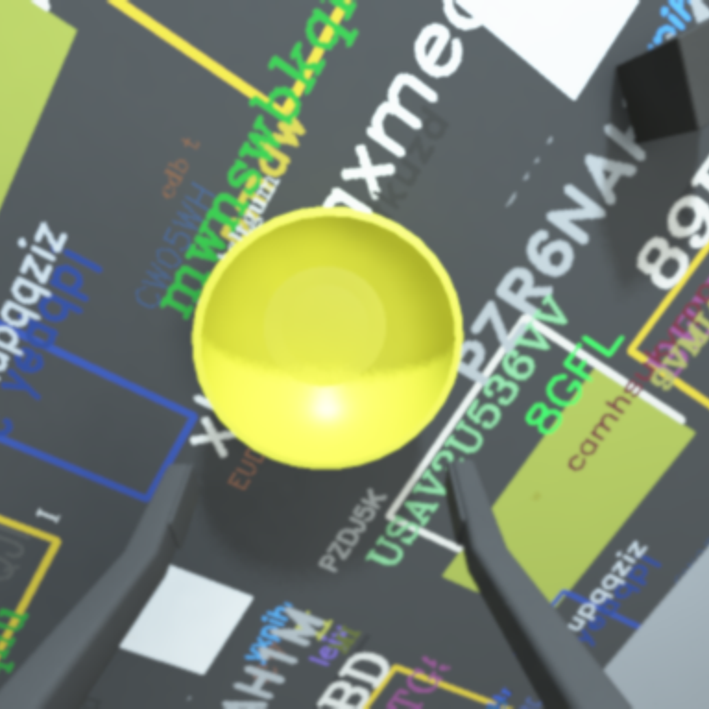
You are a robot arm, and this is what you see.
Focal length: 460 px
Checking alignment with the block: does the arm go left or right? To line up with the block, the gripper must shift right.
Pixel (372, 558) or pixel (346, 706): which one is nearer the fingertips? If you compare pixel (372, 558) and pixel (346, 706), the one nearest the gripper jaws is pixel (372, 558).
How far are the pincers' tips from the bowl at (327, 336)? Measured from the fingertips, the bowl is 10.8 cm away.
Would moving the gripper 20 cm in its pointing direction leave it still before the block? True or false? False.
